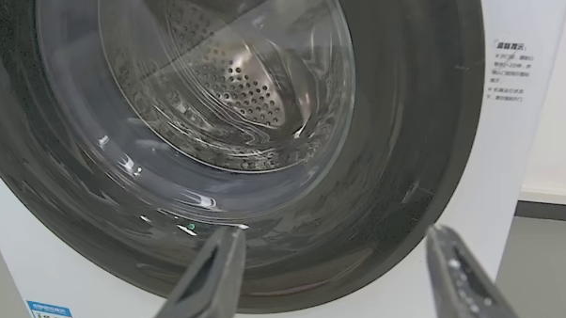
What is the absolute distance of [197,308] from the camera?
0.284ft

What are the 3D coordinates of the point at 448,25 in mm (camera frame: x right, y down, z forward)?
(112, -90, 316)

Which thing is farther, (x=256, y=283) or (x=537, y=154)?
(x=537, y=154)

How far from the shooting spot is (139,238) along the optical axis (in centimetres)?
51.2

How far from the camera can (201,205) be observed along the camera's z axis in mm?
509

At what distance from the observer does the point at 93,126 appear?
0.509m

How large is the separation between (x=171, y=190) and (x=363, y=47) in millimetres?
270

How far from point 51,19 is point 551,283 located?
0.922 m

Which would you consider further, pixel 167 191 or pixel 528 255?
pixel 528 255

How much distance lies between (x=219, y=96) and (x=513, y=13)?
0.288 meters

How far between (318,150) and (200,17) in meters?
0.168

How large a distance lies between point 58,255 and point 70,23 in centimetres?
29.6

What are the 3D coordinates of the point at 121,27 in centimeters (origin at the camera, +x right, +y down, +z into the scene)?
(-15.9, -12.8, 48.9)

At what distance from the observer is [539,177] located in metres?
0.980

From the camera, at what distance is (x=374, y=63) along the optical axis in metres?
0.361

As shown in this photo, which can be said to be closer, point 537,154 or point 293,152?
point 293,152

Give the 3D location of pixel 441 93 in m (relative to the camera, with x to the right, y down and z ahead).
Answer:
(0.115, -0.048, 0.337)

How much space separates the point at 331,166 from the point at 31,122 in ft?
1.006

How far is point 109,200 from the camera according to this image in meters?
0.512

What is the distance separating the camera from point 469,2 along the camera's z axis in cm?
30.5

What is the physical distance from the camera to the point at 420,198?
1.238ft
